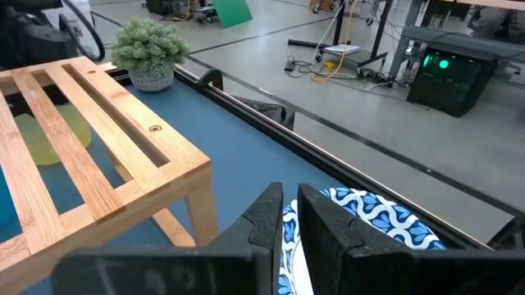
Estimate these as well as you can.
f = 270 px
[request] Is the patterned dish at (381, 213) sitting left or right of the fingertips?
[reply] Right.
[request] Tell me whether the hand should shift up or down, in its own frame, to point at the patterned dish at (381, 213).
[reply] Down.
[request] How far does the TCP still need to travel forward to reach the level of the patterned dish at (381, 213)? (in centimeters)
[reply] 17.4 centimeters.
